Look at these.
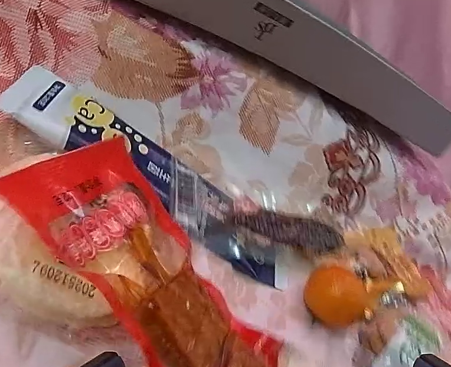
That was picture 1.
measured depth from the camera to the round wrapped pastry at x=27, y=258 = 5 inches
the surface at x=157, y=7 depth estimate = 8 inches
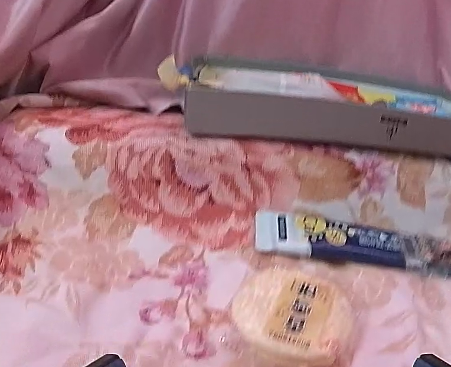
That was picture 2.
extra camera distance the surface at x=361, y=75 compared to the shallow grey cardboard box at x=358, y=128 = 9 inches
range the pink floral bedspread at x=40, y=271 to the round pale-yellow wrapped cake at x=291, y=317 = 7 inches
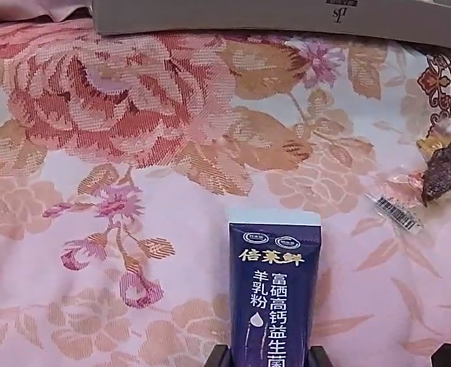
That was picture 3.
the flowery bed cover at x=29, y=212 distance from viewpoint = 9 inches
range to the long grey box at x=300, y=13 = 11 inches
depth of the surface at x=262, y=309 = 6 inches
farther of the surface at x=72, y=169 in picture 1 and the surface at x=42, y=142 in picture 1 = The surface at x=42, y=142 in picture 1
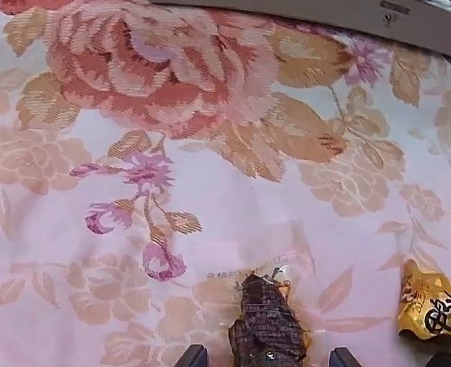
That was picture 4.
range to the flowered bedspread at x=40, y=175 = 8 inches
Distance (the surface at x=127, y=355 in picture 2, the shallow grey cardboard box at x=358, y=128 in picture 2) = 9 inches
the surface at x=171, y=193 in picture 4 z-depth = 9 inches
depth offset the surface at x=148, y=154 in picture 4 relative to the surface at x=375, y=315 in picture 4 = 2 inches
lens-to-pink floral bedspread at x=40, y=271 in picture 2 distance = 11 inches
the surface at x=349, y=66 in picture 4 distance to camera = 11 inches
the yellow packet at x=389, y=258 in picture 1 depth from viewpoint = 12 inches
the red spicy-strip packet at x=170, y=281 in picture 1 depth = 6 inches
